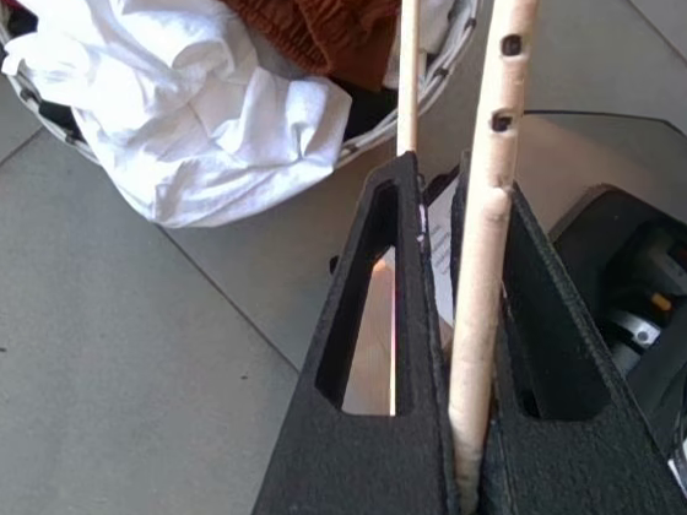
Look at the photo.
### Is the surface at (557, 147) more than 100 centimetres from where the picture was taken? Reply YES or NO.
NO

### What distance separates the surface at (665, 147) from the camera in cm?
Looks like 70.3 centimetres.

### Please estimate how far the surface at (20, 286) lies from the surface at (43, 405). Use cm.
Somewhere around 12.7 centimetres.

### Tell me if the surface at (43, 405) is nearer to the camera than 60 centimetres. Reply YES or NO.
NO

### In this picture, how far from the camera is the surface at (30, 52) in cm?
It's about 52.5 centimetres away.

### Please report the distance between the lens and the surface at (103, 79). Use cm.
51.3 centimetres.

### Does the surface at (20, 286) sit beyond the 200 centimetres mark from the camera? Reply YES or NO.
NO

### Please tell me the depth of the surface at (125, 236) as seen from the camera. Use cm.
Estimated at 86.9 centimetres.

